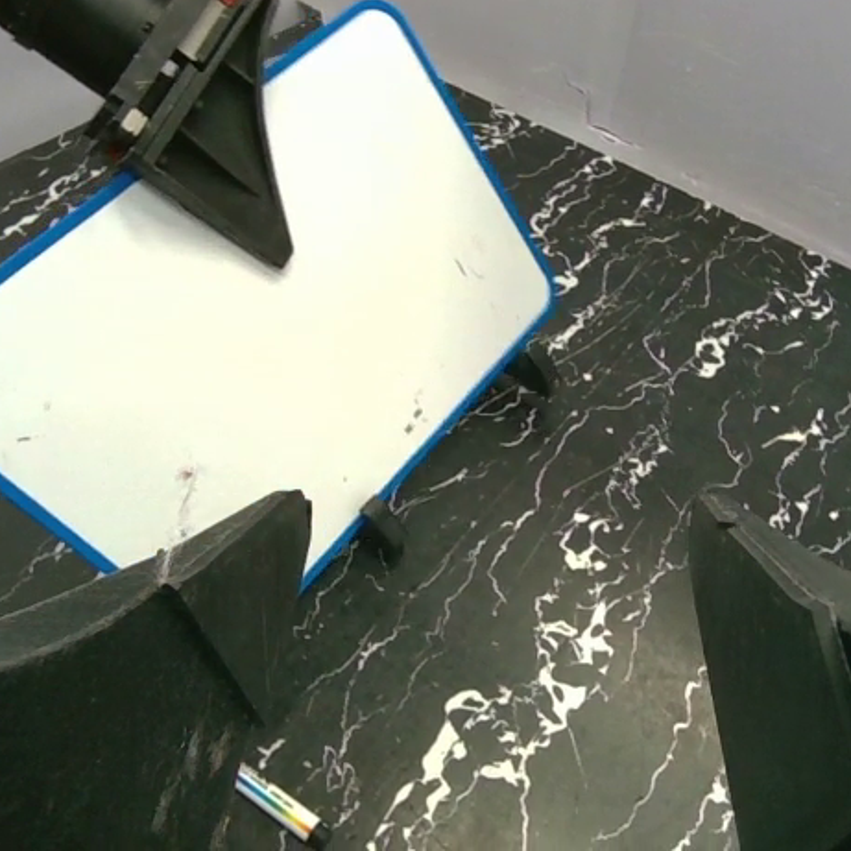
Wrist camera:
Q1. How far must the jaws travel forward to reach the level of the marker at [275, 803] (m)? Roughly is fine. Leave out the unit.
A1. 0.02

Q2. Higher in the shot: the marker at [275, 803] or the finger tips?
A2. the finger tips

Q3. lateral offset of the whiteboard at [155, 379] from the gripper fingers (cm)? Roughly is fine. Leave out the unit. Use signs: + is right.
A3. -16

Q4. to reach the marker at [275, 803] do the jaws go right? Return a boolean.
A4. false

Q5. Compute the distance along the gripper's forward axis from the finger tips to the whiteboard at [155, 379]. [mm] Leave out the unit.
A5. 163

